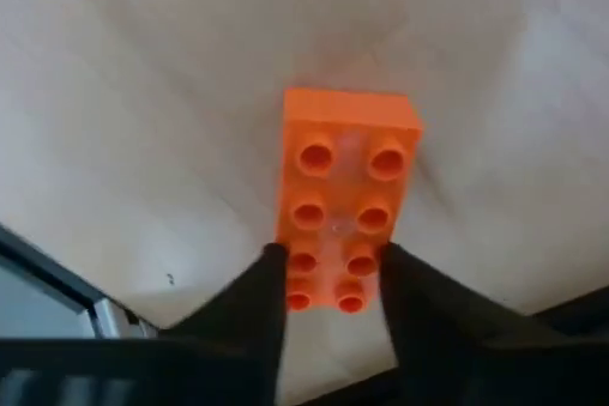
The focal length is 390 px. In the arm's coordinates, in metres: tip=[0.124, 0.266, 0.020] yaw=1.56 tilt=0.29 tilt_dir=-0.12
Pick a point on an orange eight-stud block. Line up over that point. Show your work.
Orange eight-stud block: at (343, 204)
Spot straight below the gripper: (331, 257)
Error right in the picture ~ 0.002 m
Error up in the picture ~ 0.022 m
Picture right, in the arm's axes = (cos(yaw), sin(yaw)) = (cos(1.56), sin(1.56)) = (0.011, 1.000)
Picture up, in the arm's axes = (-sin(yaw), cos(yaw)) = (-1.000, 0.011)
Move = error right * picture right + error up * picture up = 0.002 * (0.011, 1.000) + 0.022 * (-1.000, 0.011) = (-0.022, 0.002) m
Goal = tip + move = (0.124, 0.266) + (-0.022, 0.002) = (0.102, 0.268) m
Length of the move = sqrt((-0.022)**2 + 0.002**2) = 0.022 m
Already lined up (within 0.02 m)? 0.022 >= 0.02, so no
